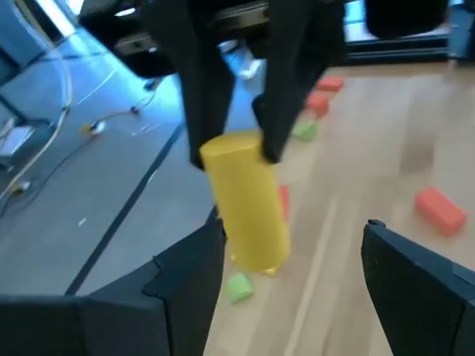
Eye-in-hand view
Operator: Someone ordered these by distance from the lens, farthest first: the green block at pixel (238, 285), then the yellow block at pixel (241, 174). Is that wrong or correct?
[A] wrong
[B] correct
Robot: [B]
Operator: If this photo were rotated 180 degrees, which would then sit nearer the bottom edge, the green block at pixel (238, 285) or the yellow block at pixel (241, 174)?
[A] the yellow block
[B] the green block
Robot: [A]
